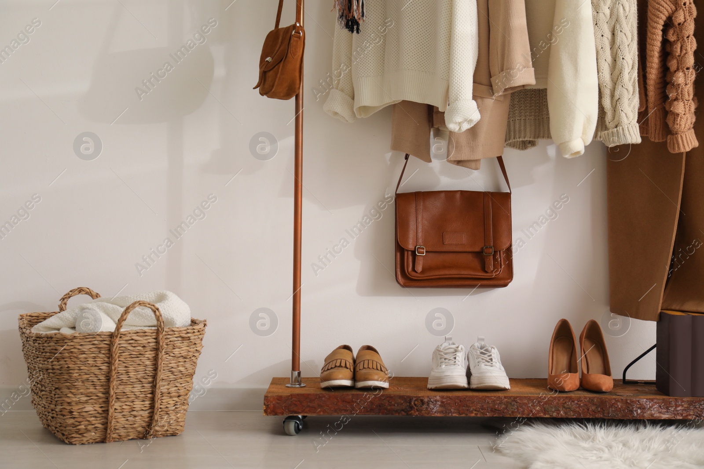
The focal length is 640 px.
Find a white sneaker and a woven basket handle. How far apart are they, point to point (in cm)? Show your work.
White sneaker: at (485, 368), depth ≈ 161.4 cm
Woven basket handle: at (115, 367), depth ≈ 148.0 cm
Gap across the image ≈ 88.1 cm
Depth gap = 161.4 − 148.0 = 13.4 cm
Total distance = √(gap across the image² + depth gap²) = √(88.1² + 13.4²) = 89.1 cm
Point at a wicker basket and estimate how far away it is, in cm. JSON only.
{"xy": [111, 377], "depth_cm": 148.1}
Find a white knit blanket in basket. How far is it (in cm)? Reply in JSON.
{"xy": [112, 313], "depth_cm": 154.7}
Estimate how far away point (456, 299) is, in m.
1.857
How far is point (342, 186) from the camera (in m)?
1.870
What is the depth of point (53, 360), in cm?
148.6
